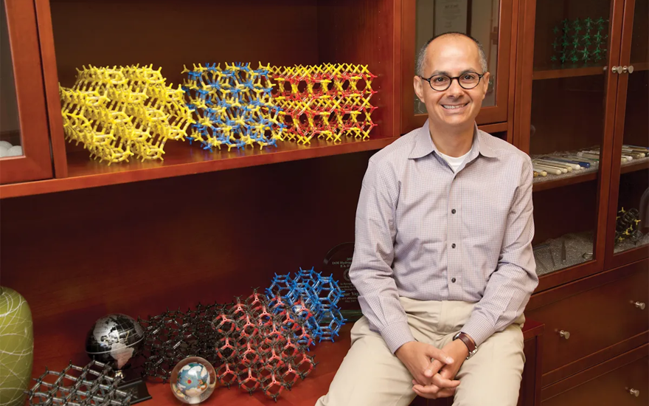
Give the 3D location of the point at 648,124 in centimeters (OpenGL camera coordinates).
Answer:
(120, 29, -227)

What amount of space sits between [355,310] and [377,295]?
0.37 metres

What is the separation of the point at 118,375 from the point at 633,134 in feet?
6.24

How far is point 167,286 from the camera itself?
5.83 feet

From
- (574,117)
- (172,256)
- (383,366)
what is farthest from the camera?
(574,117)

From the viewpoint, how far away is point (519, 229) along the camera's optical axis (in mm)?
1608

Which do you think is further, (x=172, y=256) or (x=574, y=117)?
(x=574, y=117)

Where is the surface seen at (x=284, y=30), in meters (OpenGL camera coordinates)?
(-0.12, 0.52, -1.84)

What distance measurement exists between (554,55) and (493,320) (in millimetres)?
976

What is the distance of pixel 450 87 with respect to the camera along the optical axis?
1.53 metres

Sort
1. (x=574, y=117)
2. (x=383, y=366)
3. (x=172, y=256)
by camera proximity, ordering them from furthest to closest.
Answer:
1. (x=574, y=117)
2. (x=172, y=256)
3. (x=383, y=366)

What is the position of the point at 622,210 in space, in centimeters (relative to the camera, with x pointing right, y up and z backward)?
(111, -3, -227)

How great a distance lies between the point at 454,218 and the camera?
5.20ft

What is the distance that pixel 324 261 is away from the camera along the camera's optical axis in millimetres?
1879

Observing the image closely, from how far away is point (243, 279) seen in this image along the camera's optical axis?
191 centimetres

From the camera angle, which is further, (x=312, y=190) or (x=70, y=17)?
(x=312, y=190)

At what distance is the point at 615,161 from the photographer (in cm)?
217

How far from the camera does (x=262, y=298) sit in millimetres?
1766

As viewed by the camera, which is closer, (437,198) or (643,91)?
(437,198)

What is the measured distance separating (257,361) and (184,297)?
404mm

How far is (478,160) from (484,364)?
1.70 feet

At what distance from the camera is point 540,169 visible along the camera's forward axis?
2.06m

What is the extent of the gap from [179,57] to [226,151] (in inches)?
13.8
